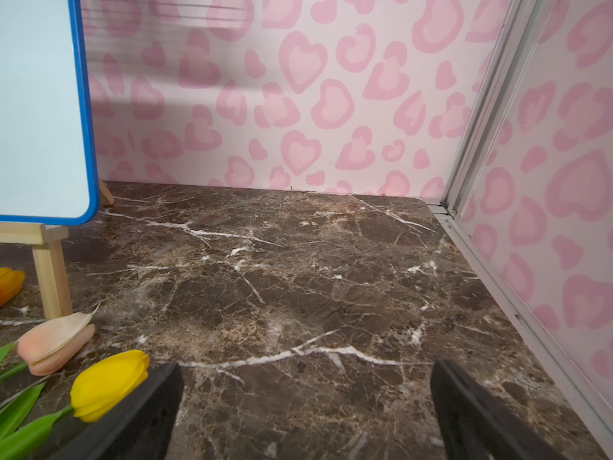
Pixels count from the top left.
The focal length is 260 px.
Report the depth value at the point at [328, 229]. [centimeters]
The depth is 37.4 centimeters.

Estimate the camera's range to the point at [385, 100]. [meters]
That's 0.427 meters.

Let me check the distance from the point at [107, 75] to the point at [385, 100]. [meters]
About 0.453 meters.

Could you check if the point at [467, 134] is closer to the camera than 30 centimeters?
No.

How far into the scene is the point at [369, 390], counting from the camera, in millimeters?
I'd estimate 201 millimeters.

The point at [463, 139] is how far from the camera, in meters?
It's about 0.451 meters away.

